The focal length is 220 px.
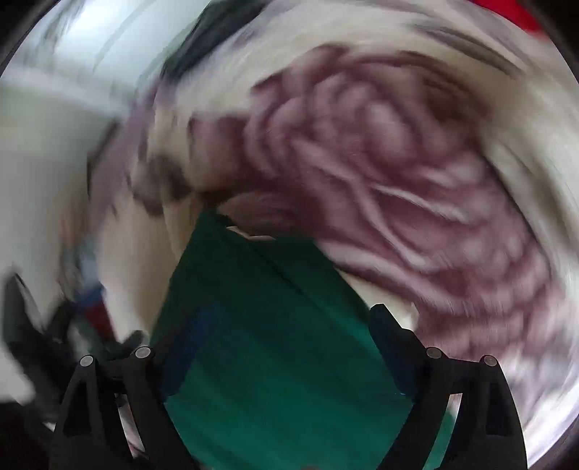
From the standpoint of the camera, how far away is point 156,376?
6.5 cm

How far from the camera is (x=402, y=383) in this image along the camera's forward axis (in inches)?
2.87

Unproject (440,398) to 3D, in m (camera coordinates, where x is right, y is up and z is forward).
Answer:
(0.043, -0.045, 0.050)

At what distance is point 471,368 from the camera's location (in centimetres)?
6.3

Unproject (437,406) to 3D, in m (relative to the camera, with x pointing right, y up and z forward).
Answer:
(0.040, -0.046, 0.047)

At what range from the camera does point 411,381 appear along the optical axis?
67mm

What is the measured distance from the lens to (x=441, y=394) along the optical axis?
52 millimetres

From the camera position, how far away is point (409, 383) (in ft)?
0.225

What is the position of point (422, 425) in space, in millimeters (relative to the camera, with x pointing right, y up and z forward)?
(33, -47, 42)

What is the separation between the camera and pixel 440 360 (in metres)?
0.068

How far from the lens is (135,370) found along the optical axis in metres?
0.061

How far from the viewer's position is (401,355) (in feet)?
0.254
